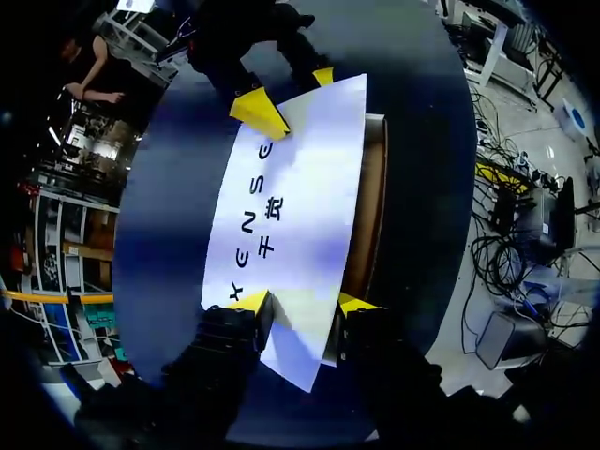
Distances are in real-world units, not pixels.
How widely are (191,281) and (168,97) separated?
1.589 feet

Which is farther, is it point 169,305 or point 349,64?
point 169,305

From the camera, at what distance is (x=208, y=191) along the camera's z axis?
23.4 cm

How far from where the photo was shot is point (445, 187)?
142 millimetres

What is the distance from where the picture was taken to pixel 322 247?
0.318ft

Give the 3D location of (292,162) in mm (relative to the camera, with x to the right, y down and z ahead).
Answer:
(-5, -37, 122)

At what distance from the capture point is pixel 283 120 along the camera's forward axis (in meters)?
0.114

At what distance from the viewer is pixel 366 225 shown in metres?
0.130

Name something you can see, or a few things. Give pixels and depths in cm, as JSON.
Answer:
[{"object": "brown box wall", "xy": [371, 205], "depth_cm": 13.0}, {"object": "lid", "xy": [292, 216], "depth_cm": 11.4}]

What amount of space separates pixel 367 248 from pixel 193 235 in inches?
8.48

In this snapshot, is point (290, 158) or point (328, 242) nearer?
point (328, 242)

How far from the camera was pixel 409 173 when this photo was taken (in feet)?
0.511

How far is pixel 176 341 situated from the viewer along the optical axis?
23.3 centimetres

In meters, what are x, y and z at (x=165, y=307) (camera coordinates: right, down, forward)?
(-0.225, 0.143, 0.248)

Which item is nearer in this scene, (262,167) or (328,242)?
(328,242)

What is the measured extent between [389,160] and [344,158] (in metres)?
0.092

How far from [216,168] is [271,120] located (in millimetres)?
155

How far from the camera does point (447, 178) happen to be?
142mm
